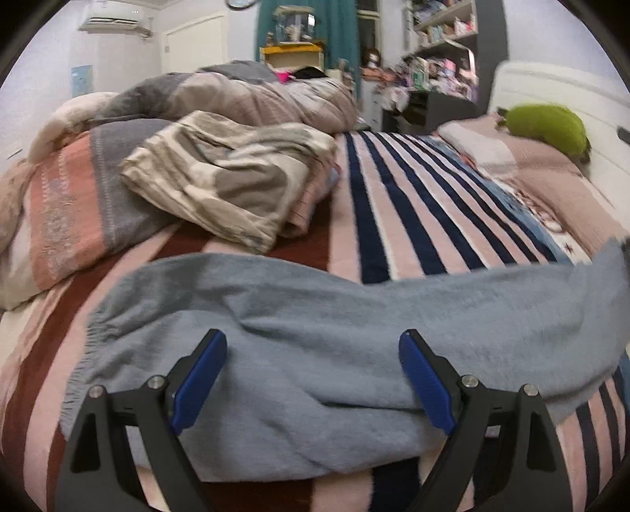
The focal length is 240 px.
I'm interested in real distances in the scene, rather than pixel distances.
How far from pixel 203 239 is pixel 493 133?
40.63 inches

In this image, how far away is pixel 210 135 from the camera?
323mm

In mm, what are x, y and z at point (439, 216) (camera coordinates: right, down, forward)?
(209, -81, 356)

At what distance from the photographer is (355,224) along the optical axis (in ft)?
1.077

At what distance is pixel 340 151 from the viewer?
26.91 inches

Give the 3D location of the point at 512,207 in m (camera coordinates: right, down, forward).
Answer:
(0.464, -0.135, 0.408)

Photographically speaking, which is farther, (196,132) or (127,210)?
(196,132)

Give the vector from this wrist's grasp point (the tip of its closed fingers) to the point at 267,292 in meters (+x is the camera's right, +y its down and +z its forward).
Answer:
(-0.033, -0.015, 0.047)

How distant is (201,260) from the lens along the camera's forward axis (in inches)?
7.01

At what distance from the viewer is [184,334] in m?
0.150

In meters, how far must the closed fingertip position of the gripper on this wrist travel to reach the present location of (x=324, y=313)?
0.050

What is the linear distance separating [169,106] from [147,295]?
1.441 feet

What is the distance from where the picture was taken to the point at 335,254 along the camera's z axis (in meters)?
0.273

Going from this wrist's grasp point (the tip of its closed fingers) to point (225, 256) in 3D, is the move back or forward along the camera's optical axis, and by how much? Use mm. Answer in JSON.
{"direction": "forward", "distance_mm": 53}

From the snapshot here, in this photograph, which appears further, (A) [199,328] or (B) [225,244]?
(B) [225,244]

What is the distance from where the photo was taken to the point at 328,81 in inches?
29.71

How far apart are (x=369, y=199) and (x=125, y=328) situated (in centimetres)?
39.2

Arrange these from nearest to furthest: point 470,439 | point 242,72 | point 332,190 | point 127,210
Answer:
1. point 470,439
2. point 127,210
3. point 332,190
4. point 242,72

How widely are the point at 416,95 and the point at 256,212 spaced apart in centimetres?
152.7

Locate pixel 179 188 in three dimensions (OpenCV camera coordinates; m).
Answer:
(-0.181, -0.104, 0.281)

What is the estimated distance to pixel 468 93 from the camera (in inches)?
39.33

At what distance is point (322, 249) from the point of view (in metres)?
0.281

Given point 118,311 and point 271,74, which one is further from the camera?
point 271,74

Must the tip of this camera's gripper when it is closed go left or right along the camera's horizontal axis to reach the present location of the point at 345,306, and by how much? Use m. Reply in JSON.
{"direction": "right", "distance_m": 0.026}

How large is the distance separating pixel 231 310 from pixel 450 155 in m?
0.908

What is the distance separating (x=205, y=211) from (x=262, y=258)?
14.3cm

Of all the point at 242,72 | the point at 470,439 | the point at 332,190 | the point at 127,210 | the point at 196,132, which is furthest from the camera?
the point at 242,72
